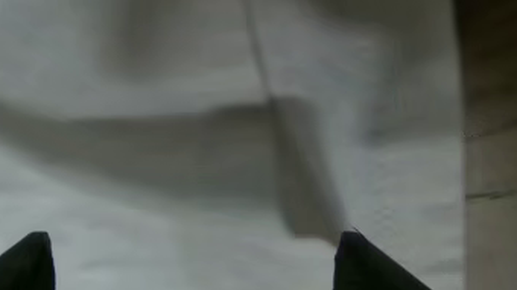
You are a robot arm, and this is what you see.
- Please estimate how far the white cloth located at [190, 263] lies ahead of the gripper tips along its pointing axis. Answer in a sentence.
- The white cloth located at [190, 263] lies ahead of the gripper tips, along the gripper axis, by 4.2 centimeters.
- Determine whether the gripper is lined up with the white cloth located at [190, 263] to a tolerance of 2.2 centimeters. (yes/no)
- no
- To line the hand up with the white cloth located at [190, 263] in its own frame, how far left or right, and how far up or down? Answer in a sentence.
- The sideways and vertical offset from the gripper's axis to the white cloth located at [190, 263] is 0.1 centimeters to the left and 3.7 centimeters down.
